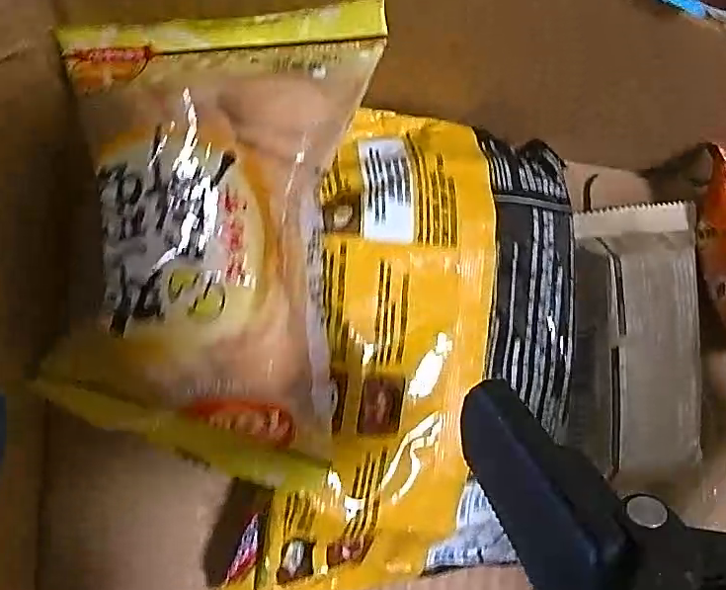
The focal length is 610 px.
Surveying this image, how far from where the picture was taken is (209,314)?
0.14 m

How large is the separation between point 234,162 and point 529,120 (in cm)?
10.9

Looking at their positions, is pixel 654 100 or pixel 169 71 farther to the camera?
pixel 654 100

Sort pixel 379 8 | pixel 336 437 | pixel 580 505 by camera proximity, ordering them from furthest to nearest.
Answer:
pixel 336 437
pixel 379 8
pixel 580 505

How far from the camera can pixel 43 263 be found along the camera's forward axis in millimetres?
153

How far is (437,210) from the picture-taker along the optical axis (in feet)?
0.57

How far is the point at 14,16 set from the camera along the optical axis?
0.11 metres

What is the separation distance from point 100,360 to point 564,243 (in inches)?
5.66

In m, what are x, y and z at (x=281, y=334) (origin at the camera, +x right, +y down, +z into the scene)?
(-0.020, 0.010, 0.150)

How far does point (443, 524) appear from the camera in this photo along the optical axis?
0.18 metres

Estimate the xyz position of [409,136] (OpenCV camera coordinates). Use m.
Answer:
(0.015, -0.048, 0.185)

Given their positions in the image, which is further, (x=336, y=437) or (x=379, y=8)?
(x=336, y=437)

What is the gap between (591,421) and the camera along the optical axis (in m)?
0.20

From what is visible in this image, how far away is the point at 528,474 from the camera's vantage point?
0.09m

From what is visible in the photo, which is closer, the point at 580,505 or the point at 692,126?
the point at 580,505

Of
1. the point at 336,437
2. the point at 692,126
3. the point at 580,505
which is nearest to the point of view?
the point at 580,505

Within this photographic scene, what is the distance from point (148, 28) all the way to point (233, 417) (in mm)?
100

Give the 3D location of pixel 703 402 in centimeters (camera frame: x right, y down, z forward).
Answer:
(16.0, 5.4, 24.8)

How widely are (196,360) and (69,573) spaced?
9.8cm

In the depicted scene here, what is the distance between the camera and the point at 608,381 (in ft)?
0.67

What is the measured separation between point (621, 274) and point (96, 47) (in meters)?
0.18

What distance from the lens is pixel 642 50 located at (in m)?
0.15

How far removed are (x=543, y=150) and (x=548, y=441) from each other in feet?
0.43
